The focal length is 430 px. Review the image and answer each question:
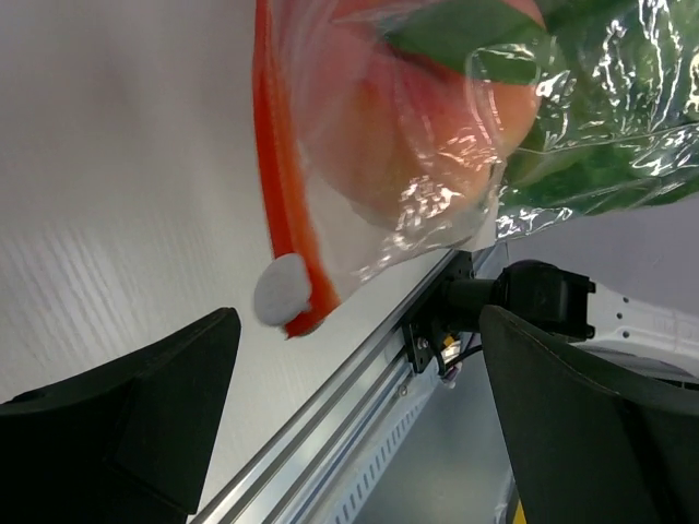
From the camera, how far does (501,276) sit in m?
0.461

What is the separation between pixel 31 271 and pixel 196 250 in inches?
2.94

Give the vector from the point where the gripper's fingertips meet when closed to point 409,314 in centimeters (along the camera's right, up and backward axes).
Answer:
(5.4, -3.4, -28.6)

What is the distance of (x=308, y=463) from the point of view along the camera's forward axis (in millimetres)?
309

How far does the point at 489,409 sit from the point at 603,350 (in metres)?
0.313

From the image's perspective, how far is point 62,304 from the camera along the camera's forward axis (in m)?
0.171

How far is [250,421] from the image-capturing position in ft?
0.856

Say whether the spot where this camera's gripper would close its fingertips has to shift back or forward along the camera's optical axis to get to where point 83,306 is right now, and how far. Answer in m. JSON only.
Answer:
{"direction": "forward", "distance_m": 0.028}

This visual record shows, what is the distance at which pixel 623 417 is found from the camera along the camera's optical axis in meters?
0.067

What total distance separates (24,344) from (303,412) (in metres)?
0.185

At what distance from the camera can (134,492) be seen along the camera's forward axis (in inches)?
3.23

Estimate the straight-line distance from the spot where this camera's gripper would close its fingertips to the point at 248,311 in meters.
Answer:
0.126

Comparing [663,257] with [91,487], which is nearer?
[91,487]

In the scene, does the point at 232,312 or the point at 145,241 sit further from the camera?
the point at 145,241

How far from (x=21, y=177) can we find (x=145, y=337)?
0.084 meters

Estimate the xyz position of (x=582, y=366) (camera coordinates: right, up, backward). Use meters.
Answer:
(0.051, -0.023, -0.095)

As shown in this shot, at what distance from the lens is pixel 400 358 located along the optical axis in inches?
16.99

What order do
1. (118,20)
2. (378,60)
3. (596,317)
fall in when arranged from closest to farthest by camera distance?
(378,60) < (118,20) < (596,317)

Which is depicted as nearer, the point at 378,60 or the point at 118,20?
the point at 378,60

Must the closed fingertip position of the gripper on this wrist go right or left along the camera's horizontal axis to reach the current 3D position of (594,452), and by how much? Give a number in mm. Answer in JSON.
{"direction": "right", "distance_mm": 41}

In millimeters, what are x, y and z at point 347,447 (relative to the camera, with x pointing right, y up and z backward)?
(-6, -153, -352)

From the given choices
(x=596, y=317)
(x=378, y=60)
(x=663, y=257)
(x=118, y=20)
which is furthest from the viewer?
(x=663, y=257)

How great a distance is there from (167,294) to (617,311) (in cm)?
41.5

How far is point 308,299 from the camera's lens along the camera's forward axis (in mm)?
120

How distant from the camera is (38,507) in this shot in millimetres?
62

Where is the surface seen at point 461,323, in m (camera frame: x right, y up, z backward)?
(0.118, -0.068, -0.475)

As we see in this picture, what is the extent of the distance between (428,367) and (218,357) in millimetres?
387
